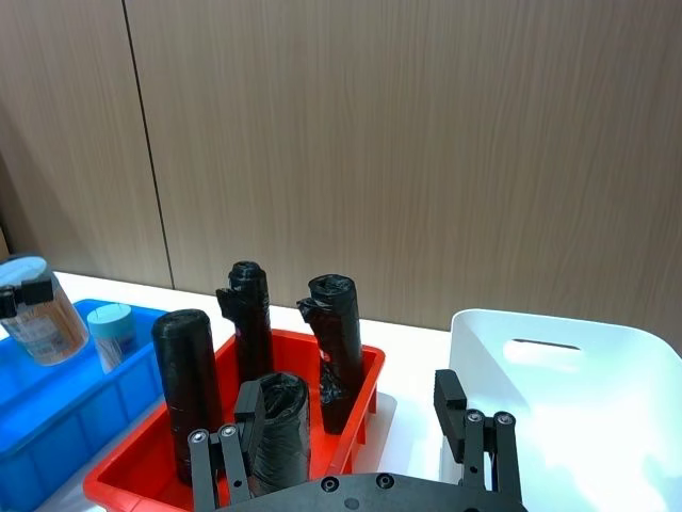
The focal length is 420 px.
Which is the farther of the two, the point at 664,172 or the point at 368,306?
the point at 368,306

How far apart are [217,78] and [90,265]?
17.84 inches

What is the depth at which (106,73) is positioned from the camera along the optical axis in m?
0.640

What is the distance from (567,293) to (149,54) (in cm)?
67.8

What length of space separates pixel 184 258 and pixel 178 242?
1.17 inches

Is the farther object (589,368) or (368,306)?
(368,306)

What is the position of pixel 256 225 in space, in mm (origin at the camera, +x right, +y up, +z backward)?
(-129, 49, -659)

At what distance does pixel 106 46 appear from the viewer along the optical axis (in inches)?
24.53

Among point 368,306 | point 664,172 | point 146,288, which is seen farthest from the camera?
point 146,288

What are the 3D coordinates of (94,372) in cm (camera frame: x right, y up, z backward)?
(-31.1, -14.8, -52.9)

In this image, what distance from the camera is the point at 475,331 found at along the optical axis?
17.58 inches

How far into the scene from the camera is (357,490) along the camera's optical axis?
3.96 inches

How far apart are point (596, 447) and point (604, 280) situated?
0.218 meters

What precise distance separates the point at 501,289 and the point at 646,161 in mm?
225

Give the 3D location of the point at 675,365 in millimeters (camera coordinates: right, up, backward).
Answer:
(296, -96, -366)

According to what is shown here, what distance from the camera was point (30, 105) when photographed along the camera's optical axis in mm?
700

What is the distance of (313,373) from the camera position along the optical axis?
1.612 ft

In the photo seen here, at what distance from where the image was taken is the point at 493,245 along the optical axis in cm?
56.2

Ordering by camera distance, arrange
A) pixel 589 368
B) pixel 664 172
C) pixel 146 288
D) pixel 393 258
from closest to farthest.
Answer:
pixel 589 368 → pixel 664 172 → pixel 393 258 → pixel 146 288

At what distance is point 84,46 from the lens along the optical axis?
633 millimetres

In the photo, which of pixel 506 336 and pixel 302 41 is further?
pixel 302 41

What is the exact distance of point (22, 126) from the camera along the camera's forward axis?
2.364ft

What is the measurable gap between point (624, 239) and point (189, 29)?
636mm
